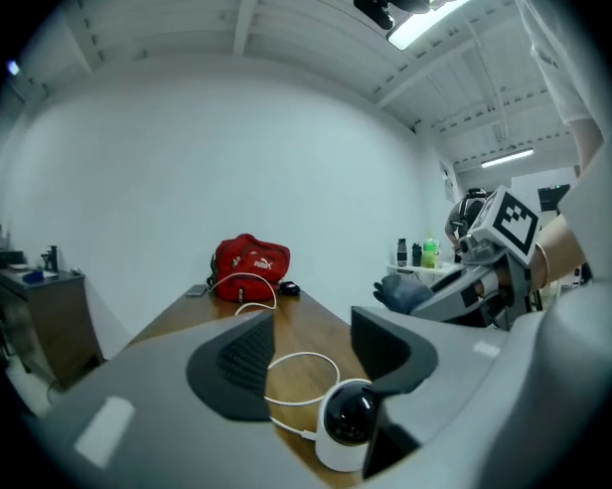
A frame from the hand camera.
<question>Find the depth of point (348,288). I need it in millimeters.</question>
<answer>Around 1134 mm.</answer>
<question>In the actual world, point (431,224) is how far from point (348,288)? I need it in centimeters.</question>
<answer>It's about 164.3 cm.</answer>
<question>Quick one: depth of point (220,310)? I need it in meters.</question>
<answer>The camera is 0.488 m from point (220,310).</answer>
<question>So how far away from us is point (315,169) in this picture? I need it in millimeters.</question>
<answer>Approximately 1039 mm.</answer>
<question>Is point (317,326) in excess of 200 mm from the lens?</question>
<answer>Yes</answer>
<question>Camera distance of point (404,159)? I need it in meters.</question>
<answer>The depth is 1.551 m.</answer>
